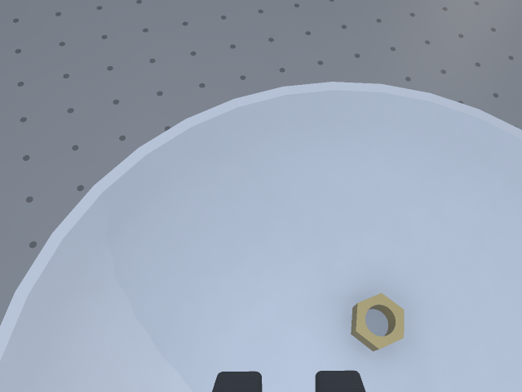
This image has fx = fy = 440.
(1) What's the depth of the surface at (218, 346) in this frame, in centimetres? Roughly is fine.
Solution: 15 centimetres.
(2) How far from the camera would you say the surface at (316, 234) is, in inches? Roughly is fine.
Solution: 6 inches.
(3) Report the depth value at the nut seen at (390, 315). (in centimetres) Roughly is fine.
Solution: 15 centimetres.
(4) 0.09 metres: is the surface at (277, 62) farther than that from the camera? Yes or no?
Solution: Yes.
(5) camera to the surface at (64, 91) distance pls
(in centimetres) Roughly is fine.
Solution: 19 centimetres.
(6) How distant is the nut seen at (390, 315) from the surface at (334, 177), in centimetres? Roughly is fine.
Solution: 5 centimetres.
